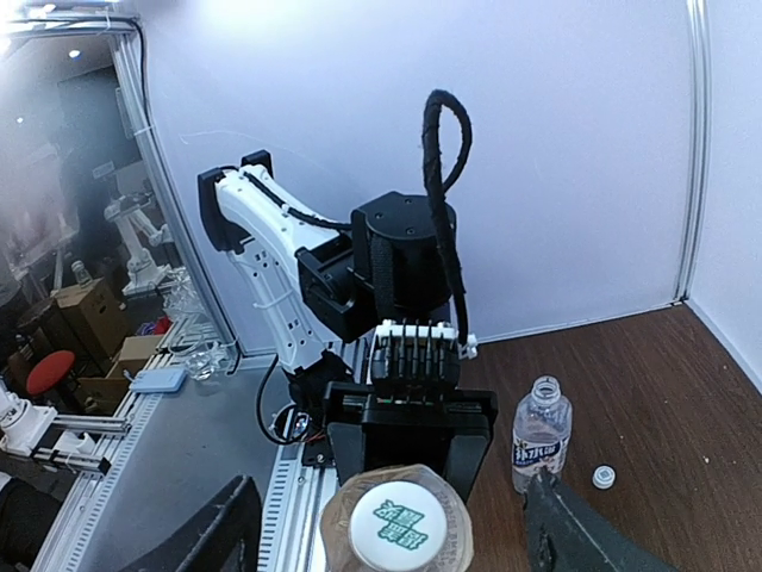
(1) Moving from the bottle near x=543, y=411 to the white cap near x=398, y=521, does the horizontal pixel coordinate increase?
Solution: no
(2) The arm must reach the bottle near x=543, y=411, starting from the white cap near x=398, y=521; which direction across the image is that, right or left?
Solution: right
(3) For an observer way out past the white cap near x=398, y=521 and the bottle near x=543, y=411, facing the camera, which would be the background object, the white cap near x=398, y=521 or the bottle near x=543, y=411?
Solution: the white cap
